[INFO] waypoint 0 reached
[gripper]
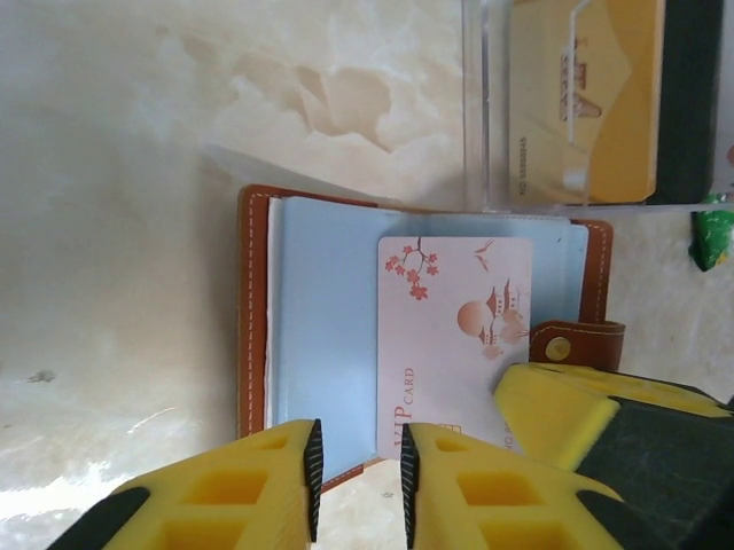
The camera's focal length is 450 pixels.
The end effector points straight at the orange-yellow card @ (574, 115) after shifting 8.9 centimeters right and 5.1 centimeters up.
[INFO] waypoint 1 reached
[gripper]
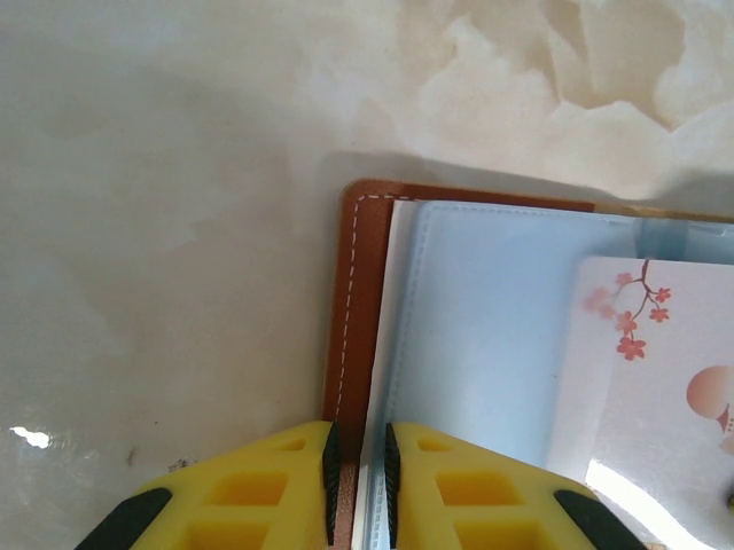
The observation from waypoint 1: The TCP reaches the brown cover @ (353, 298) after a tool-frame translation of 0.2 centimeters left, 2.9 centimeters up and 0.9 centimeters forward.
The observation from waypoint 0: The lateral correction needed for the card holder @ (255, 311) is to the left.
